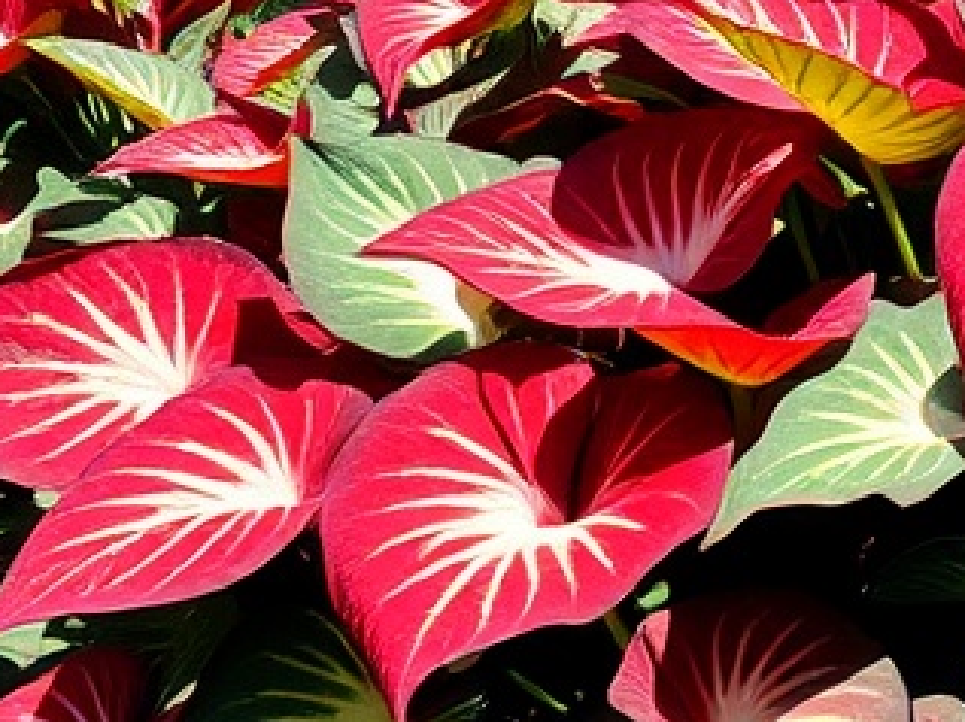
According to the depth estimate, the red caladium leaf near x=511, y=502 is 114.8 cm from the camera.
